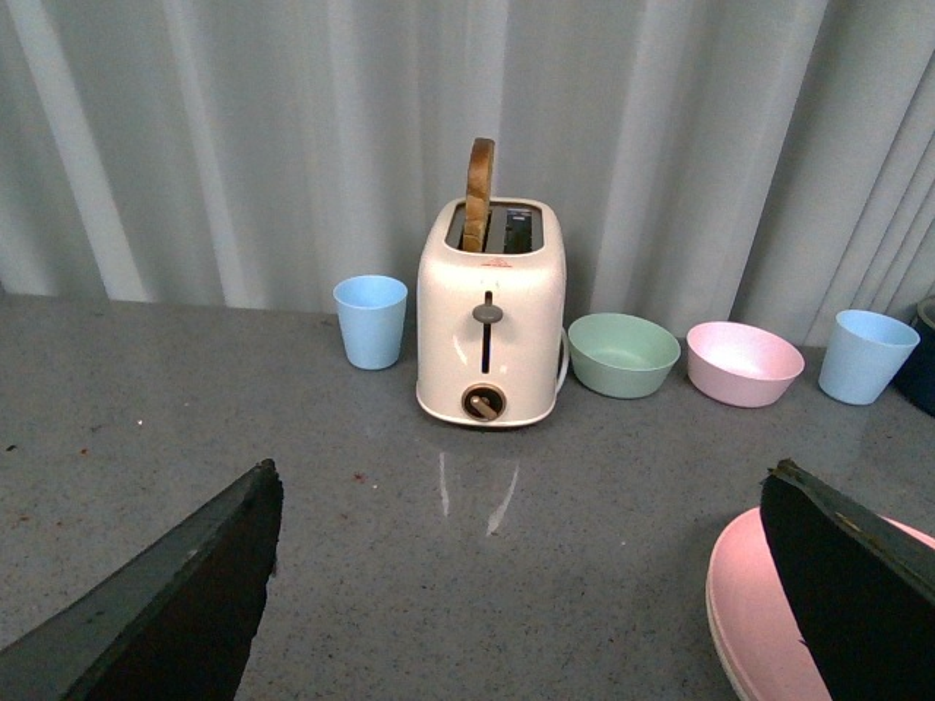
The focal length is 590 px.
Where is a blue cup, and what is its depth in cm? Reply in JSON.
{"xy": [371, 335], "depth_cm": 62.3}
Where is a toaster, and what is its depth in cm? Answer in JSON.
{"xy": [491, 303], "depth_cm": 47.7}
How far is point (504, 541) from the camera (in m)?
0.452
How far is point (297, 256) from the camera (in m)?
0.745
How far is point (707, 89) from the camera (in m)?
0.602
